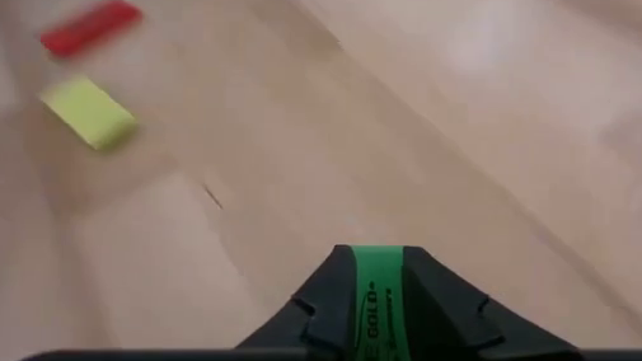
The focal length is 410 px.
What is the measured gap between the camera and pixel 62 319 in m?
0.132

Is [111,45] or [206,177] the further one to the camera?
[111,45]

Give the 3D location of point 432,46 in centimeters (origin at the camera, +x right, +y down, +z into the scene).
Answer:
(5.3, -6.3, 19.3)

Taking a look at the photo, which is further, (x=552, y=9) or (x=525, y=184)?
(x=552, y=9)

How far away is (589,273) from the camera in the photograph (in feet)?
0.403

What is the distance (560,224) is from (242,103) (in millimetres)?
133

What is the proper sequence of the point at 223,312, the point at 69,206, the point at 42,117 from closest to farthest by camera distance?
1. the point at 223,312
2. the point at 69,206
3. the point at 42,117

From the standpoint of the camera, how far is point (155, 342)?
12.5 cm

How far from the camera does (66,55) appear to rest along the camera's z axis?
0.699 feet

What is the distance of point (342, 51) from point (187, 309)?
13.2 cm

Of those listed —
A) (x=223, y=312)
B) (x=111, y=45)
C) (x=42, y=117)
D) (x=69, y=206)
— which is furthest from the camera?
(x=111, y=45)

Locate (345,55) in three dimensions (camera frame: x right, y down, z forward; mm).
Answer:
(12, -59, 195)

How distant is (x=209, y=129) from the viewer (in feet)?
0.573

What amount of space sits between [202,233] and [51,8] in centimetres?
18.6

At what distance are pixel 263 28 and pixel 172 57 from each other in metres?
0.047

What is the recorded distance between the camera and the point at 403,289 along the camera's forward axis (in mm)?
93

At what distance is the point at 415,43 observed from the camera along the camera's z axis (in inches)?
7.70

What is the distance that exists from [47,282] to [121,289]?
2.7 centimetres

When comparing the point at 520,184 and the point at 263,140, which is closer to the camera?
the point at 520,184

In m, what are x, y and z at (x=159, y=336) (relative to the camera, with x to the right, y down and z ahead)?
(-0.049, 0.047, 0.125)

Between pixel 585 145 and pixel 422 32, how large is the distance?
92 mm

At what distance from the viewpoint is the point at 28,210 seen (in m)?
0.159

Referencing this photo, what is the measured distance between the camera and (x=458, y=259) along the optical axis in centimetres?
13.0
